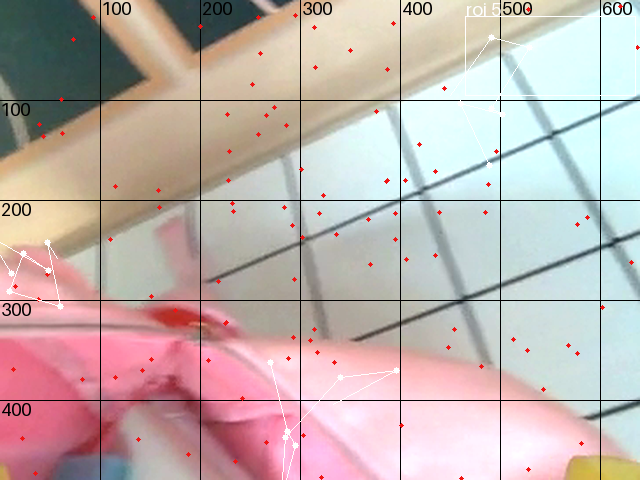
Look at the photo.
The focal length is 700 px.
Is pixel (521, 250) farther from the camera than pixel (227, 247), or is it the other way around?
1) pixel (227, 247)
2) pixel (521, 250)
1

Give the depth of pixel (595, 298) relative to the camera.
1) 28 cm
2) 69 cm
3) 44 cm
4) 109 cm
3

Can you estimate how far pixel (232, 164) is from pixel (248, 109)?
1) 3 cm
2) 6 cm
2

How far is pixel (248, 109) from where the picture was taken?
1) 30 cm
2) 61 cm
2

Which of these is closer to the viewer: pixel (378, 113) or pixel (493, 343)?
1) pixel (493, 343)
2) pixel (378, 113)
1

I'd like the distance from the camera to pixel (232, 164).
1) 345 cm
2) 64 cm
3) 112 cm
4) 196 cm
2

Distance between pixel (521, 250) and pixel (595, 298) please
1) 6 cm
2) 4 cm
1

